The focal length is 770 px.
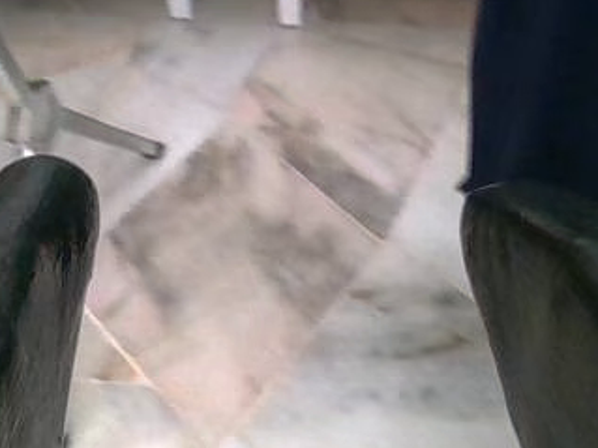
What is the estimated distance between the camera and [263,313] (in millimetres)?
916

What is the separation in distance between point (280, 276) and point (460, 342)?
0.729ft

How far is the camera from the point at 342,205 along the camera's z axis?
39.73 inches

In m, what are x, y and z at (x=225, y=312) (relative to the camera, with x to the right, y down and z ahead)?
(-0.089, 0.105, 0.917)

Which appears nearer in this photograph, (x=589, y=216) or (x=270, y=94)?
(x=589, y=216)

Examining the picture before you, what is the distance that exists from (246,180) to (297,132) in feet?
0.366

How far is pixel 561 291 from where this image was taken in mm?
80

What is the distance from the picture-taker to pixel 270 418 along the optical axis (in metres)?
0.840

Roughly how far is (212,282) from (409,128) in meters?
0.363

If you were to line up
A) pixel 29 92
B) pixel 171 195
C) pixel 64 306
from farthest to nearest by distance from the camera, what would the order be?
pixel 171 195 → pixel 29 92 → pixel 64 306

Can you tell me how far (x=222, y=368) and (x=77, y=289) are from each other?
0.799 metres

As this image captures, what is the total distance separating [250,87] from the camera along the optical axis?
1.148 meters

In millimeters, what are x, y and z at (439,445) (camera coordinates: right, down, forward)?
(142, 227, 821)

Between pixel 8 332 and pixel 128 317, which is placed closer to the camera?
pixel 8 332

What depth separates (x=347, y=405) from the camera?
2.782ft

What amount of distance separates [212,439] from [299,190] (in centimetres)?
35.3

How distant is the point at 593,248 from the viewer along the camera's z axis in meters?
0.079

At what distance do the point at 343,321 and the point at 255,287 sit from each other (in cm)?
11.4

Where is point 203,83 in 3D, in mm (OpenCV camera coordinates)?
(-149, -217, 1158)

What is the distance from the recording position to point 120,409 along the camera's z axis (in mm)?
847

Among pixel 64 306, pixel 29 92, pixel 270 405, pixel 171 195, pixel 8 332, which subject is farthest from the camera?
pixel 171 195

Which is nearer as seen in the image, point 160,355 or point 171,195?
point 160,355

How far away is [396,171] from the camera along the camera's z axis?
3.409 ft
